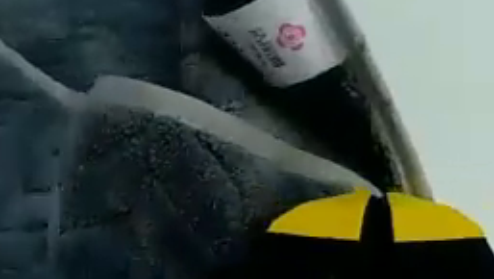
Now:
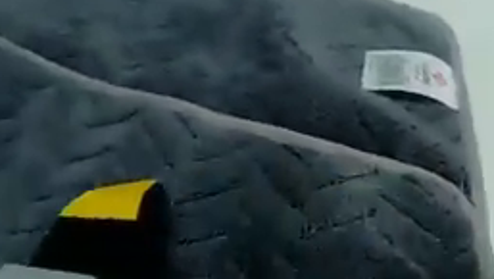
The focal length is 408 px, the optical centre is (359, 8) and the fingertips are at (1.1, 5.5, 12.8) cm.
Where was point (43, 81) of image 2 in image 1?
[22, 81]
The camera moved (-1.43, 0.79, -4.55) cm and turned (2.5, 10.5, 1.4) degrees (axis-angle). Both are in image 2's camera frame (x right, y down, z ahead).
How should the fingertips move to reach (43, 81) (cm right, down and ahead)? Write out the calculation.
In image 1: (22, 81)
Lens distortion: too large to triangulate
Depth by eye ≈ 14.3 cm
Right of the camera ≈ -14.5 cm
Down from the camera ≈ 3.4 cm
From the fingertips = (right, down, depth) − fingertips = (-14.5, 3.4, 14.3) − (1.1, 5.5, 12.8) = (-15.6, -2.1, 1.5) cm
If I closed now, would that point be between the fingertips? no
